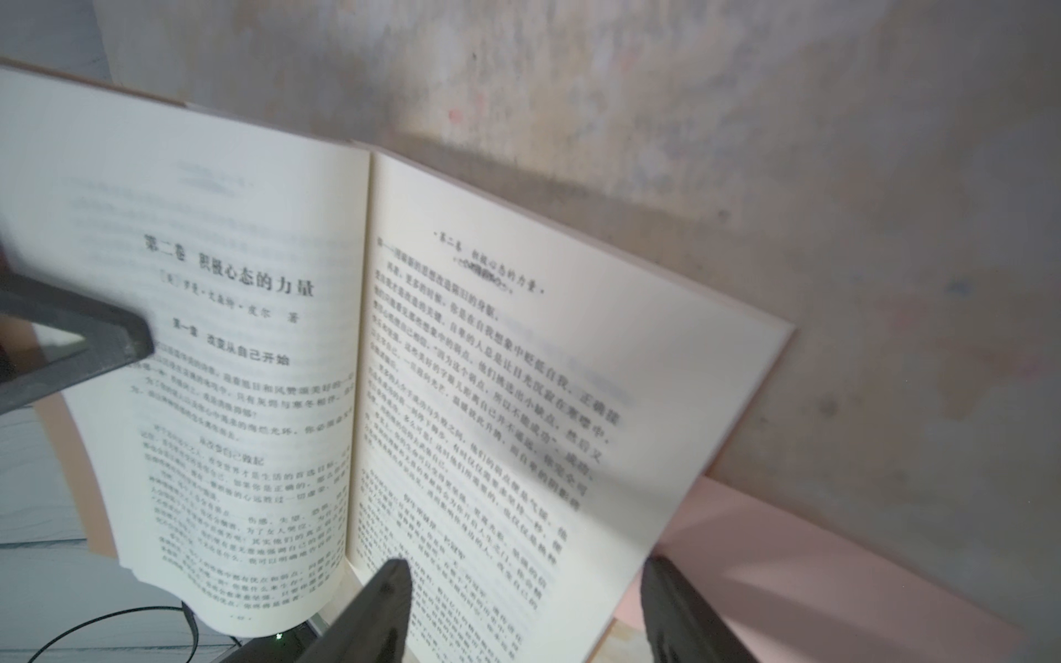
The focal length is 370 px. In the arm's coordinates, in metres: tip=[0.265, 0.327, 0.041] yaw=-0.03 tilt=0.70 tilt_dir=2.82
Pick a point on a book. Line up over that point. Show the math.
Book: at (425, 380)
Going straight down, the gripper lands at: (570, 512)
Error right in the picture ≈ -0.060 m
Error up in the picture ≈ 0.025 m
Picture right, in the arm's axes = (cos(yaw), sin(yaw)) = (cos(-0.03), sin(-0.03)) = (1.000, -0.030)
Picture up, in the arm's axes = (-sin(yaw), cos(yaw)) = (0.030, 1.000)
Move = error right × picture right + error up × picture up = -0.060 × (1.000, -0.030) + 0.025 × (0.030, 1.000) = (-0.059, 0.027) m
Target = tip + move = (0.265, 0.327) + (-0.059, 0.027) = (0.206, 0.354) m
Length of the move = √((-0.059)² + 0.027²) = 0.065 m
Lined up before moving (within 0.02 m)? 0.065 ≥ 0.02, so no
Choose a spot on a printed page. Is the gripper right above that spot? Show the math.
Printed page: at (185, 215)
Going straight down, the gripper lands at: (570, 512)
Error right in the picture ≈ -0.113 m
Error up in the picture ≈ 0.079 m
Picture right, in the arm's axes = (cos(yaw), sin(yaw)) = (cos(-0.03), sin(-0.03)) = (1.000, -0.030)
Picture up, in the arm's axes = (-sin(yaw), cos(yaw)) = (0.030, 1.000)
Move = error right × picture right + error up × picture up = -0.113 × (1.000, -0.030) + 0.079 × (0.030, 1.000) = (-0.111, 0.082) m
Target = tip + move = (0.265, 0.327) + (-0.111, 0.082) = (0.154, 0.409) m
Length of the move = √((-0.111)² + 0.082²) = 0.138 m
Lined up (within 0.02 m)? 0.138 ≥ 0.02, so no
